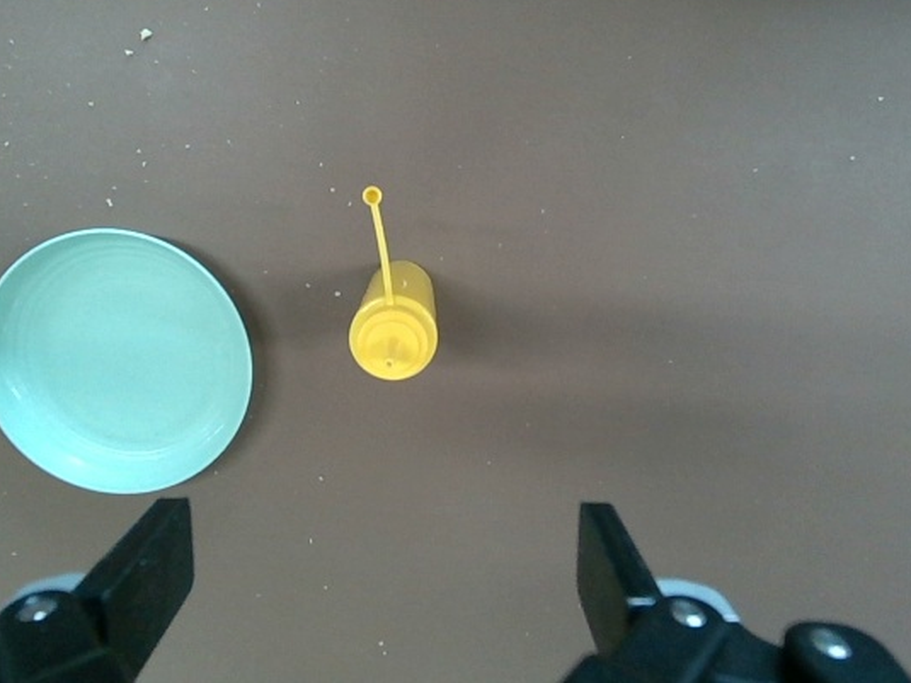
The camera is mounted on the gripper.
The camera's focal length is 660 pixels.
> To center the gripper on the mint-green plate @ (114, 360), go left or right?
Left
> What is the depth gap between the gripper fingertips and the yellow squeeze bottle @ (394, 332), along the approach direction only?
186 mm
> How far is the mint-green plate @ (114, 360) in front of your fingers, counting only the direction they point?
330 mm
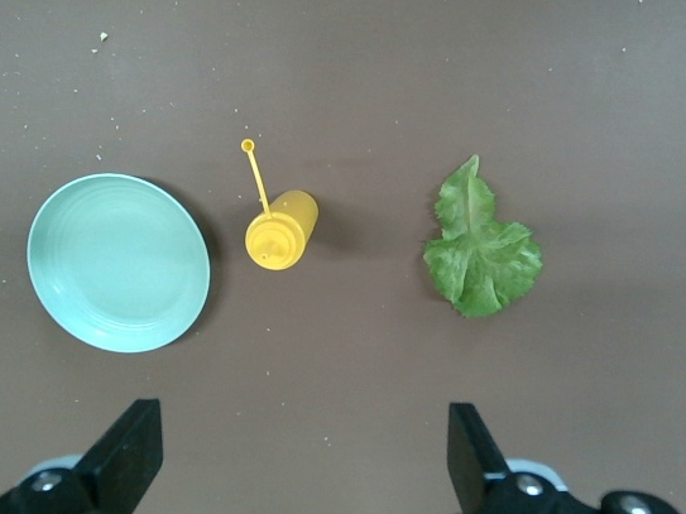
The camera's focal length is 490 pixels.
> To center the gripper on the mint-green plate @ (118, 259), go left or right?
Left
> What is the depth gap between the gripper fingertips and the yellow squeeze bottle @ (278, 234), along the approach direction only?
216 mm
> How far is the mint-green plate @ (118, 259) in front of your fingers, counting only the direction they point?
379 mm
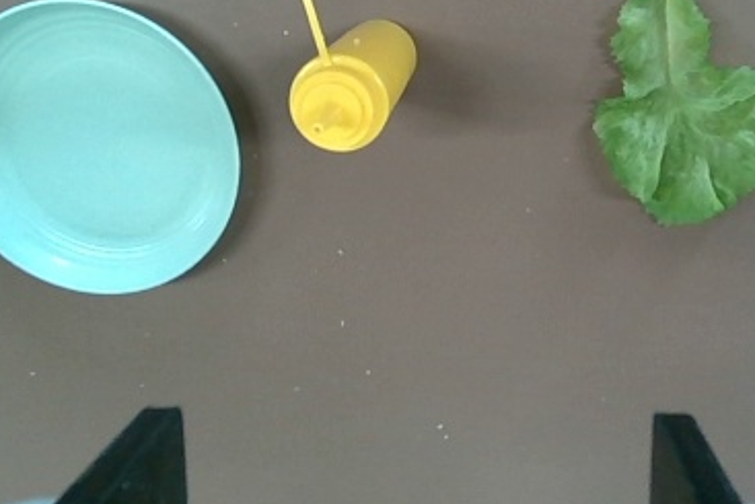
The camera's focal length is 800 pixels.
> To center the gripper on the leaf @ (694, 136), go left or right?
Right
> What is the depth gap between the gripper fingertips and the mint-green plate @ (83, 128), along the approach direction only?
370 mm
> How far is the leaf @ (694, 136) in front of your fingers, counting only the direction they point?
353 mm
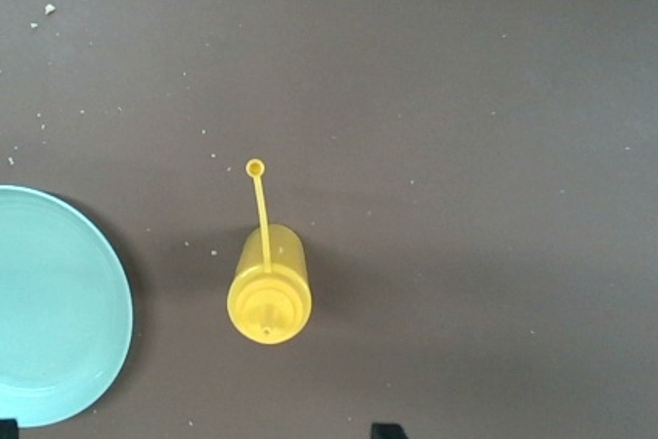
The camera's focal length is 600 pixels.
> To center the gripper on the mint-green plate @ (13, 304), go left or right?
Left
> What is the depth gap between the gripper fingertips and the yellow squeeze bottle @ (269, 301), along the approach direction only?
169 mm
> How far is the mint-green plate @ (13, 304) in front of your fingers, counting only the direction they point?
331 mm
